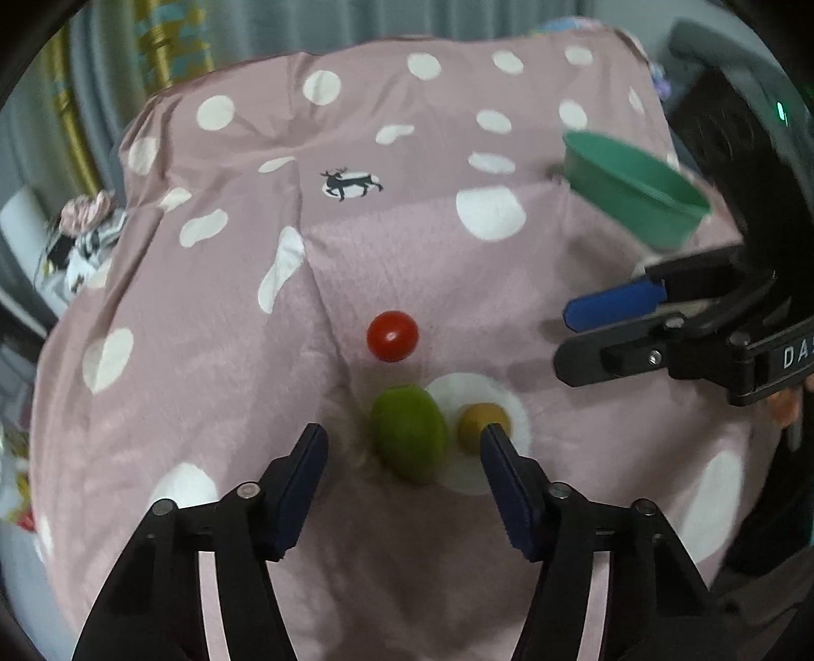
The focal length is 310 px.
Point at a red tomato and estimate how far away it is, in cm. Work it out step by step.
Pixel: (392, 336)
Endpoints: (373, 355), (411, 317)
Apparent size = √((411 − 373)² + (355 − 317)²) = 54 px
Physical size ≈ 3.0 cm
Depth = focal length × physical size / apparent size = 310 × 3.0 / 54 = 17.2 cm
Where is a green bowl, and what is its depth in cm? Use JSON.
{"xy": [631, 191], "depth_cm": 20.5}
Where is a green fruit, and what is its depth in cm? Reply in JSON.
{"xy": [408, 440], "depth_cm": 12.7}
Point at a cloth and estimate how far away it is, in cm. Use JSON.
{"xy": [356, 244], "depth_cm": 22.6}
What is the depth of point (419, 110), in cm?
43.9
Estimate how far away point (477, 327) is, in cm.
19.4
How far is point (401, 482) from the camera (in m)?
0.135
